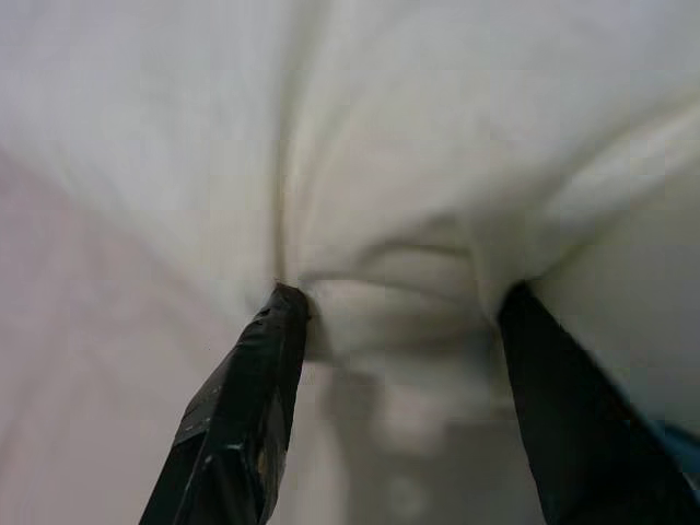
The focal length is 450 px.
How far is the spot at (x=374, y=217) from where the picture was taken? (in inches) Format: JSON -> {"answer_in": 3.4}
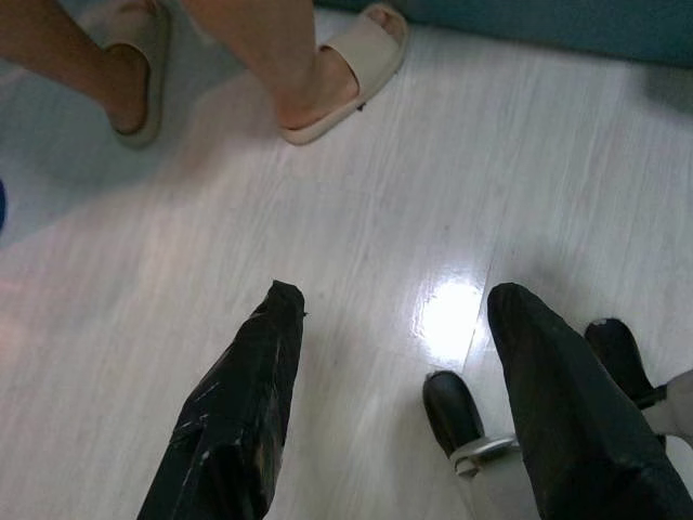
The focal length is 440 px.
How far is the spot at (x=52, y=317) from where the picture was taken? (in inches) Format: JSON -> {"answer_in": 27.9}
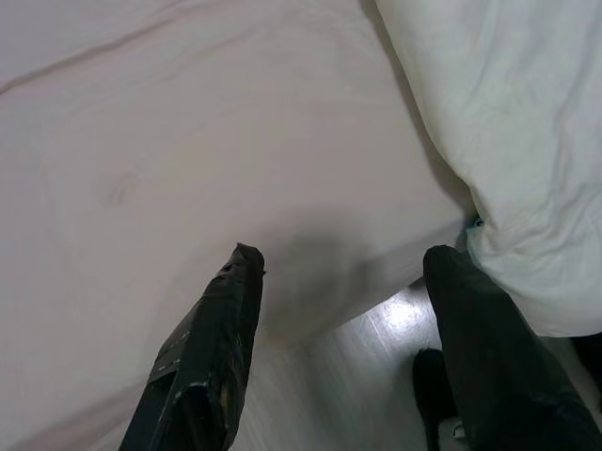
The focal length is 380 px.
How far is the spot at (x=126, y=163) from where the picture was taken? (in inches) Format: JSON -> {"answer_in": 11.4}
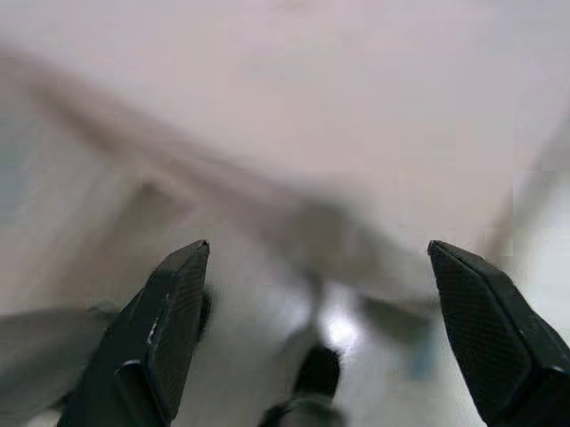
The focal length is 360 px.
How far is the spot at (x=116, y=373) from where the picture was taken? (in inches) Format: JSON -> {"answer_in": 2.5}
